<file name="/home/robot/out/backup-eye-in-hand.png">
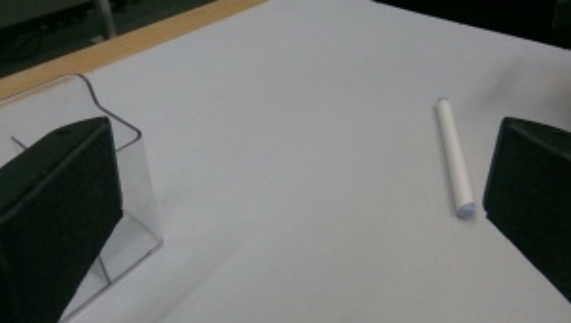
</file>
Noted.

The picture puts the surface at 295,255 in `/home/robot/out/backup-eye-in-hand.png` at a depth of 26.3 centimeters.
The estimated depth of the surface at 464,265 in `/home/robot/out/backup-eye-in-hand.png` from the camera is 26.2 centimeters.
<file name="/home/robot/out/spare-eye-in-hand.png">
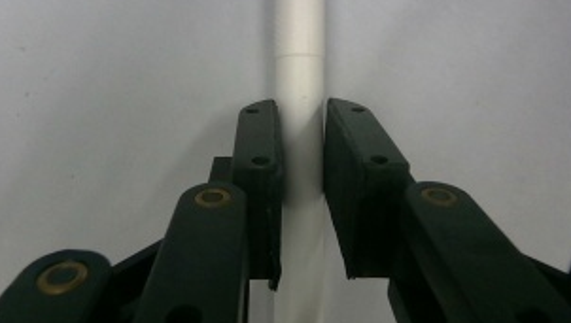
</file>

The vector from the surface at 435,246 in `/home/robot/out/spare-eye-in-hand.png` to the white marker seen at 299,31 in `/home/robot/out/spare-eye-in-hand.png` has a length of 5.9 centimeters.
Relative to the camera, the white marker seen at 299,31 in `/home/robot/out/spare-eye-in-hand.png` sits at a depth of 9.5 centimeters.
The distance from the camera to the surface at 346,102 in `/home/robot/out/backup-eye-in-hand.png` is 40.6 centimeters.
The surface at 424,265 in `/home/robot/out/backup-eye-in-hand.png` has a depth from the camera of 26.1 centimeters.
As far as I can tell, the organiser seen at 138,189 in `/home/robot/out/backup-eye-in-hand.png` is 22.5 centimeters from the camera.
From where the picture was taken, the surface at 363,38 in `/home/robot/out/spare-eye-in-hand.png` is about 11.6 centimeters away.
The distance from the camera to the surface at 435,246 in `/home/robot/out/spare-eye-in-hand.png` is 5.8 centimeters.
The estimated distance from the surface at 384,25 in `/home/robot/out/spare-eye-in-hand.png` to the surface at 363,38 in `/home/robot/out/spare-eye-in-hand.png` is 0.7 centimeters.
